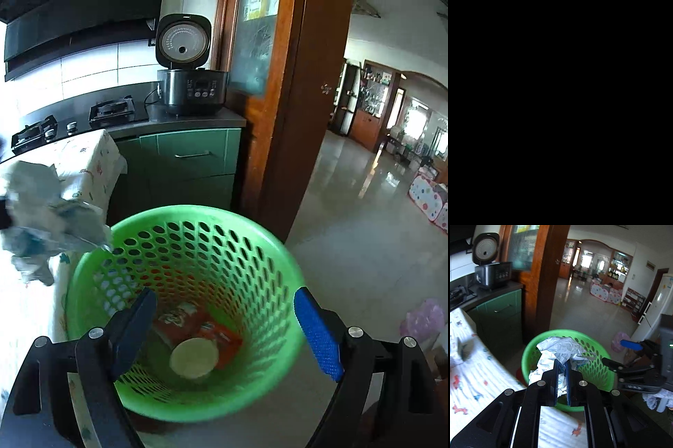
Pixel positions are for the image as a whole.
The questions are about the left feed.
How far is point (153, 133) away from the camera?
0.66 metres

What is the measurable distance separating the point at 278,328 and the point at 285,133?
68.1 cm

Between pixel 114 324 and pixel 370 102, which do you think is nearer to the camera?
pixel 114 324

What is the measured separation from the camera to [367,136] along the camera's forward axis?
139.37 inches

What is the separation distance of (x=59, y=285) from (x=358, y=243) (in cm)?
176.9

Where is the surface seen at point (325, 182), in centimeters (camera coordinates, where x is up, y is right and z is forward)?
(46.7, 110.7, 210.1)

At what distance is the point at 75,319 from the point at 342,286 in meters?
1.34

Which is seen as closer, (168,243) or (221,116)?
(168,243)

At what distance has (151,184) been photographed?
2.573 ft

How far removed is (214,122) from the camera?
714mm

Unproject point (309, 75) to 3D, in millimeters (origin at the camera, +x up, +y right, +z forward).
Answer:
(524, 295, 564)

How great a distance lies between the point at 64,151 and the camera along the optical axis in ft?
1.39

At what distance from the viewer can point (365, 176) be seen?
2.46m

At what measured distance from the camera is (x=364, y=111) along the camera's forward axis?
3401 millimetres

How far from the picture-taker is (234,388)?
165 mm

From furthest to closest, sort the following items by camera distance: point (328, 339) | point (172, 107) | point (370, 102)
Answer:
point (370, 102) > point (172, 107) > point (328, 339)

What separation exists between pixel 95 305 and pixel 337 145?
4.17 m
